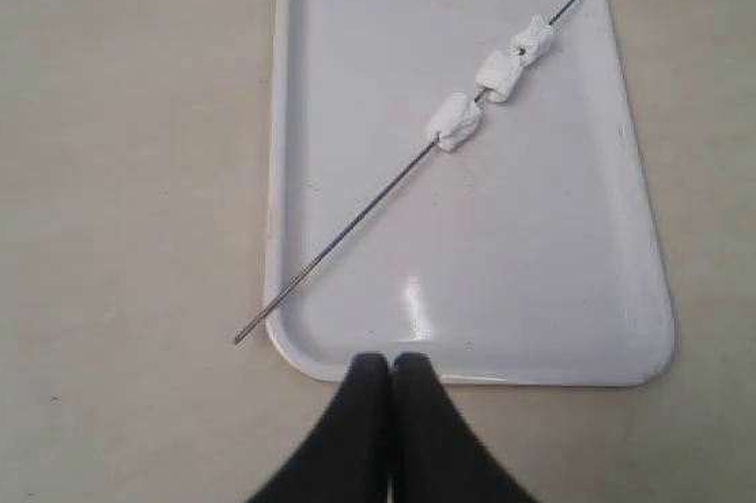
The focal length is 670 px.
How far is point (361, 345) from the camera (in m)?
0.295
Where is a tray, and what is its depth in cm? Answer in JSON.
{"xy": [524, 280], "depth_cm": 32.9}
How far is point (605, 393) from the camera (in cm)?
31.5
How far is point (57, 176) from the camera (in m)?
0.294
